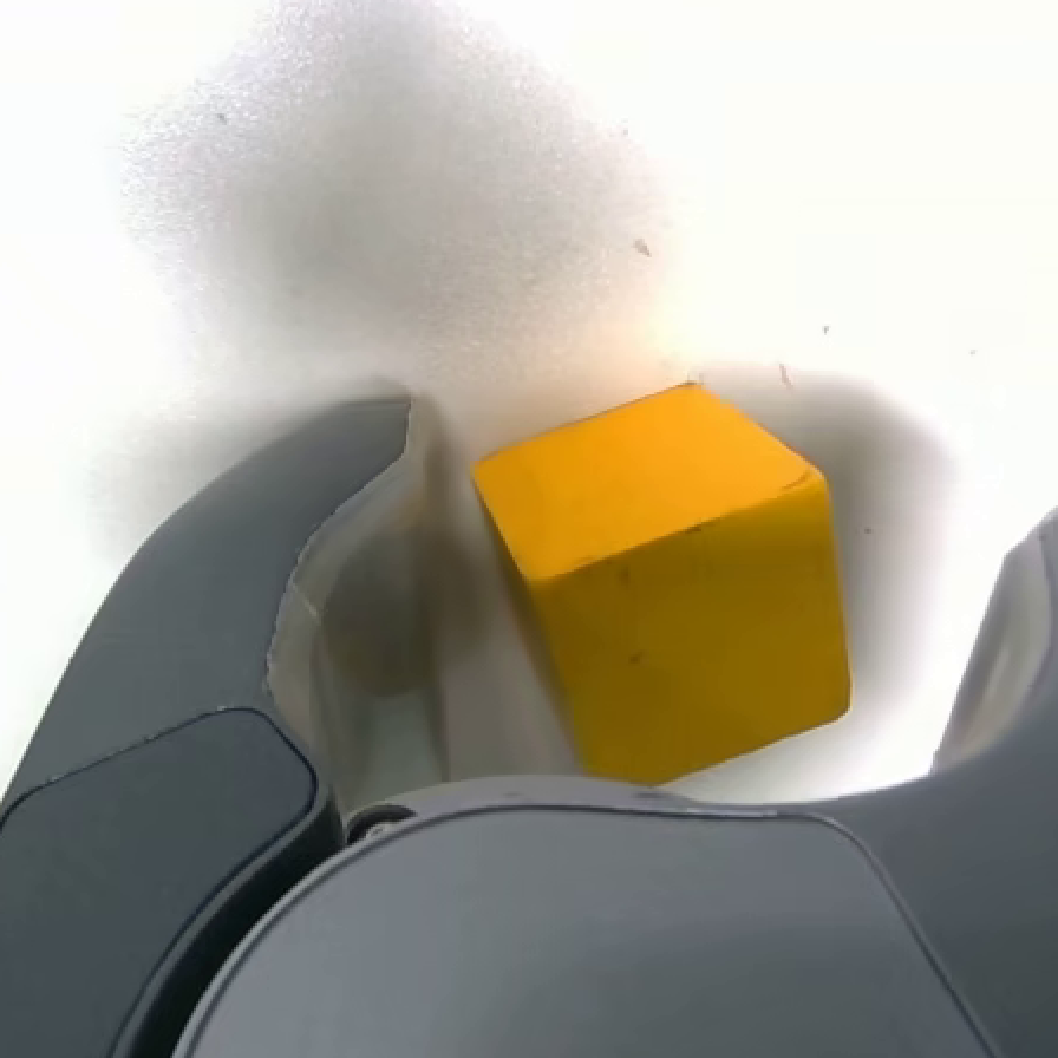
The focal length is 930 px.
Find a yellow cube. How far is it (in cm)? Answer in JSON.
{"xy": [671, 579], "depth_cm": 11.9}
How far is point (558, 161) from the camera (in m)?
0.132
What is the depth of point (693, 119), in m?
0.133
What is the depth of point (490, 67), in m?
0.125
